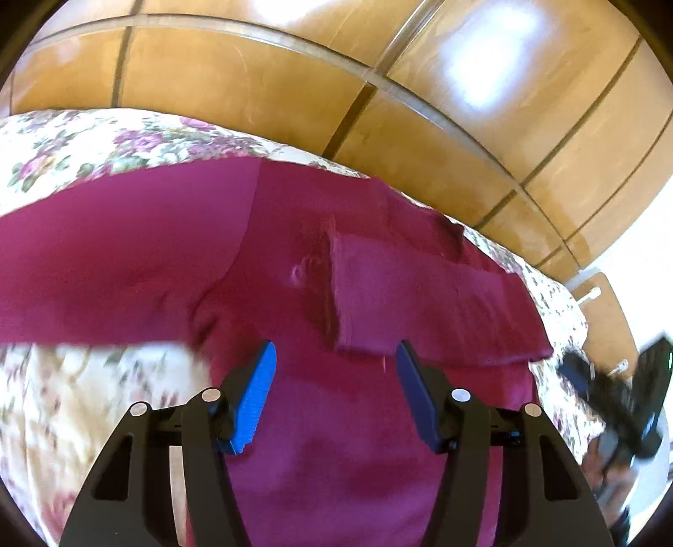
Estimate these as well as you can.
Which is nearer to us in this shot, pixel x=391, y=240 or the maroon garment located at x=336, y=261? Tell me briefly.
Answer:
Closer: the maroon garment located at x=336, y=261
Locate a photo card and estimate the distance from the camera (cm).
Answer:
I don't see the photo card anywhere in the frame.
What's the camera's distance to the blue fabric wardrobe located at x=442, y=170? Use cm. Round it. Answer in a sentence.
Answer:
I can't find the blue fabric wardrobe in this picture.
